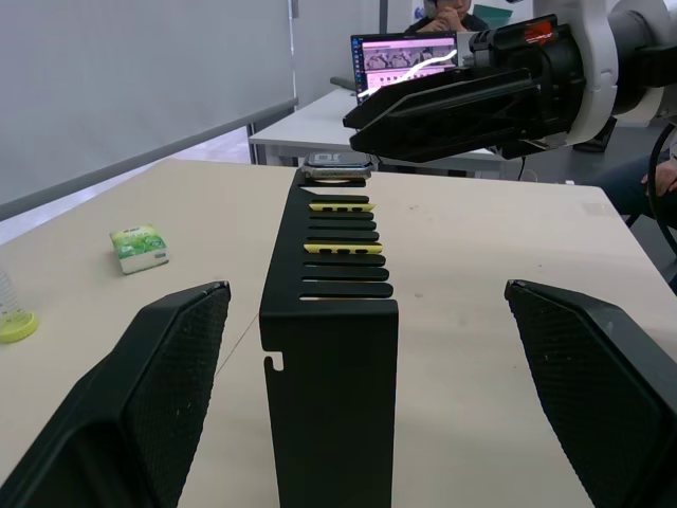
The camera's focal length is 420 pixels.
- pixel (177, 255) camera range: 51.8 centimetres
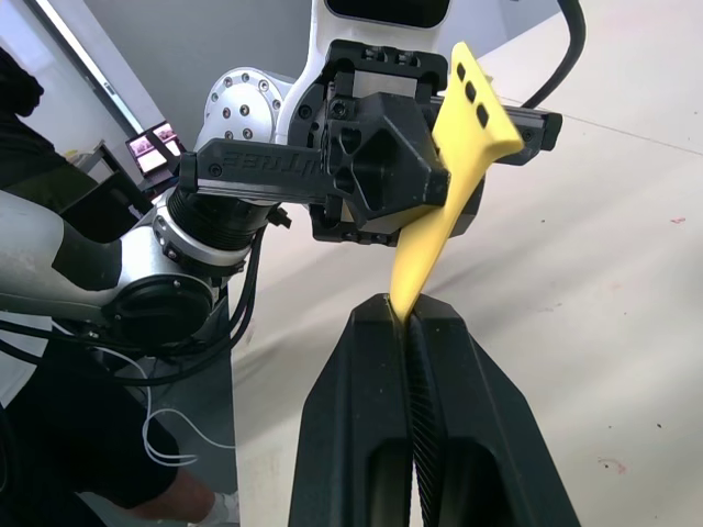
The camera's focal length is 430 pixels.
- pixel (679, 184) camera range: 30.0 centimetres
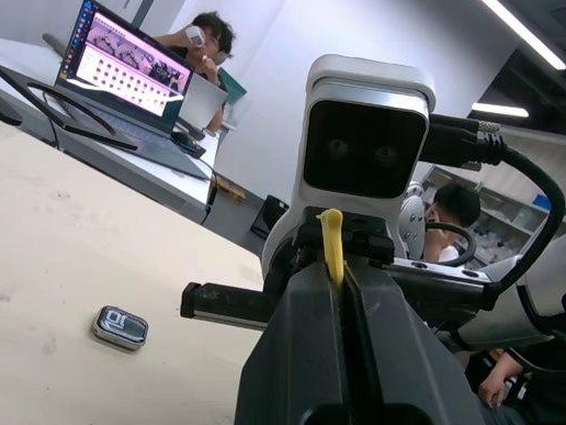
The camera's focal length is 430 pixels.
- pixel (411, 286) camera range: 17.9 centimetres
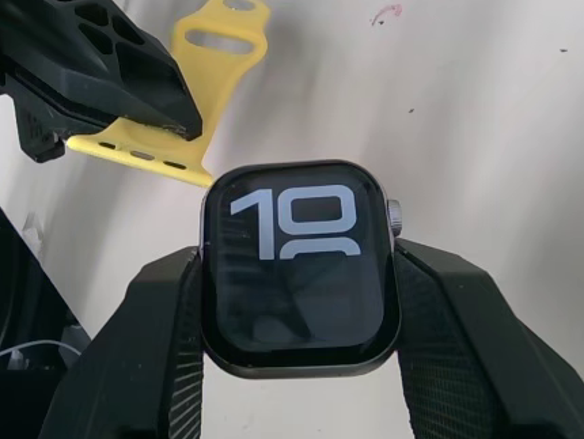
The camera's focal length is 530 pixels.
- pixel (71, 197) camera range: 31.7 centimetres
